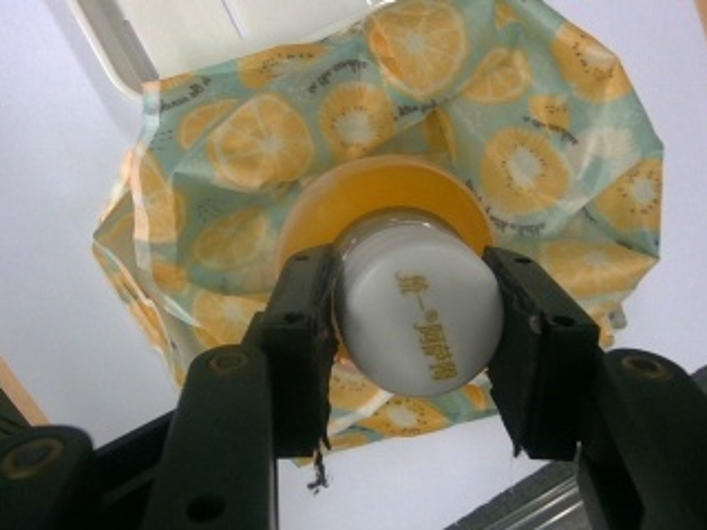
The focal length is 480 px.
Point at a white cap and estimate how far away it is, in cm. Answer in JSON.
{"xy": [416, 299], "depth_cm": 8.9}
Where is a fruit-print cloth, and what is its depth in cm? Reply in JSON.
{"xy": [471, 82], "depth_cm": 25.0}
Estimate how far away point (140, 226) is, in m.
0.237
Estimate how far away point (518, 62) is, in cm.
26.2
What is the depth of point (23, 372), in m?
0.287
